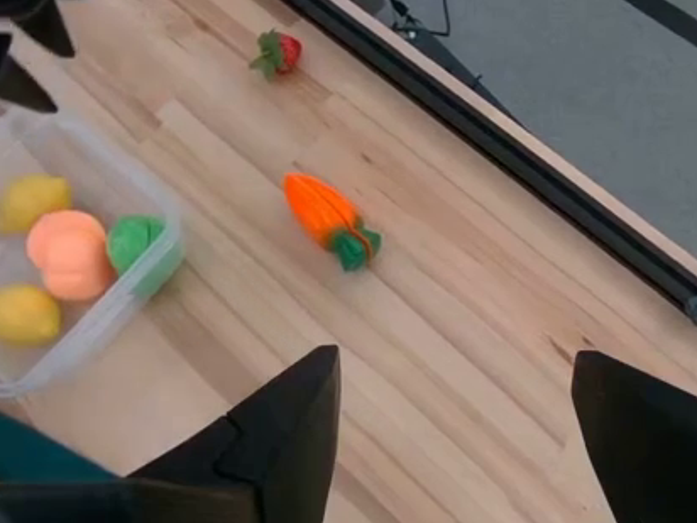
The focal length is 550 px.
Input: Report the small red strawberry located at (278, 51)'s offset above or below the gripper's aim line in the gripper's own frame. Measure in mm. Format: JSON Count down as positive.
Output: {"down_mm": -72}
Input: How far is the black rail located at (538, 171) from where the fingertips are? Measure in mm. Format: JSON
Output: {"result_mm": 351}
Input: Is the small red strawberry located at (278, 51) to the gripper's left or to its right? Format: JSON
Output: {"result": "left"}
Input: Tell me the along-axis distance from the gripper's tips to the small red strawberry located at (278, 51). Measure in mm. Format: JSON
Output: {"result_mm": 398}
